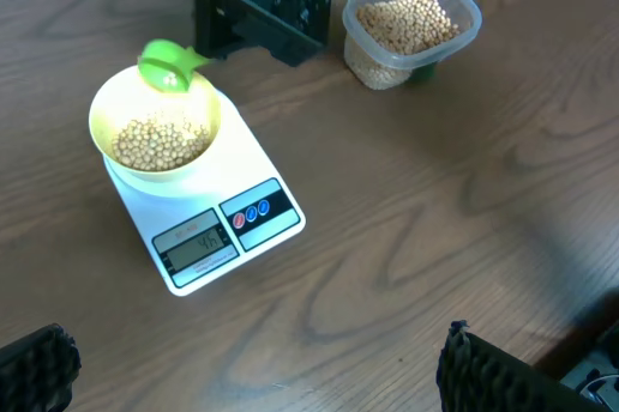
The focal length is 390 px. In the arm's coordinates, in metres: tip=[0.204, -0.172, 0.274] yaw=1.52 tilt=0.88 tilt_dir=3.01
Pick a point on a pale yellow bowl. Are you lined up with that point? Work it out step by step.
Pale yellow bowl: at (127, 100)
Spot straight below the gripper: (230, 378)
Error right in the image ≈ -0.113 m
Error up in the image ≈ 0.250 m
Image right, in the arm's axes = (cos(yaw), sin(yaw)) = (cos(1.52), sin(1.52)) = (0.051, 0.999)
Image up, in the arm's axes = (-sin(yaw), cos(yaw)) = (-0.999, 0.051)
Move = error right × image right + error up × image up = -0.113 × (0.051, 0.999) + 0.250 × (-0.999, 0.051) = (-0.256, -0.100) m
New position = tip + move = (0.204, -0.172) + (-0.256, -0.100) = (-0.052, -0.272) m
Distance to move = √((-0.256)² + (-0.100)²) = 0.275 m
Lined up (within 0.02 m)? 0.275 ≥ 0.02, so no
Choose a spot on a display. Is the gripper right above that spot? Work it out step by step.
Display: at (204, 243)
Spot straight below the gripper: (230, 378)
Error right in the image ≈ -0.030 m
Error up in the image ≈ 0.119 m
Image right, in the arm's axes = (cos(yaw), sin(yaw)) = (cos(1.52), sin(1.52)) = (0.051, 0.999)
Image up, in the arm's axes = (-sin(yaw), cos(yaw)) = (-0.999, 0.051)
Move = error right × image right + error up × image up = -0.030 × (0.051, 0.999) + 0.119 × (-0.999, 0.051) = (-0.120, -0.024) m
New position = tip + move = (0.204, -0.172) + (-0.120, -0.024) = (0.084, -0.196) m
Distance to move = √((-0.120)² + (-0.024)²) = 0.122 m
Lined up (within 0.02 m)? 0.122 ≥ 0.02, so no
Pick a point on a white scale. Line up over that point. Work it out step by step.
White scale: at (212, 219)
Spot straight below the gripper: (230, 378)
Error right in the image ≈ -0.023 m
Error up in the image ≈ 0.143 m
Image right, in the arm's axes = (cos(yaw), sin(yaw)) = (cos(1.52), sin(1.52)) = (0.051, 0.999)
Image up, in the arm's axes = (-sin(yaw), cos(yaw)) = (-0.999, 0.051)
Move = error right × image right + error up × image up = -0.023 × (0.051, 0.999) + 0.143 × (-0.999, 0.051) = (-0.144, -0.016) m
New position = tip + move = (0.204, -0.172) + (-0.144, -0.016) = (0.060, -0.188) m
Distance to move = √((-0.144)² + (-0.016)²) = 0.145 m
Lined up before the move (within 0.02 m)? 0.145 ≥ 0.02, so no
